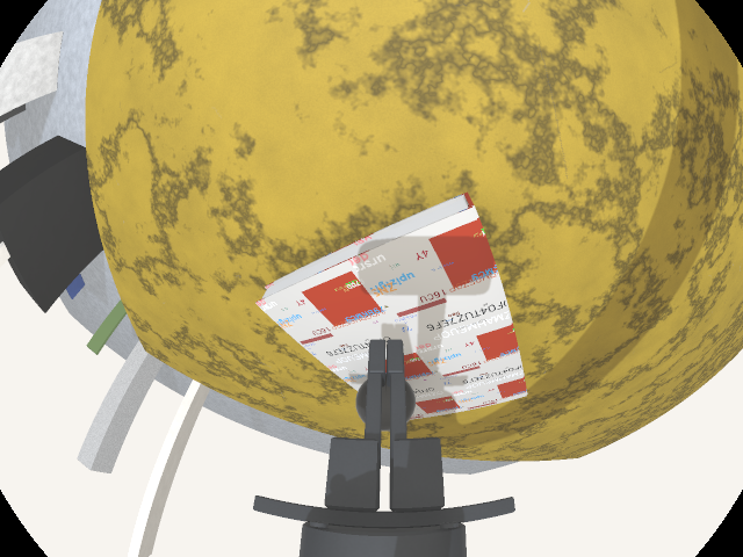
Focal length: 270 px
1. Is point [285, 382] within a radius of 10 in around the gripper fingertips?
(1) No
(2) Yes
2
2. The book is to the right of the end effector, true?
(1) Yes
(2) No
1
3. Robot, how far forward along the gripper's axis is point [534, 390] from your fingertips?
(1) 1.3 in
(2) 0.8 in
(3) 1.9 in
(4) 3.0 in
1
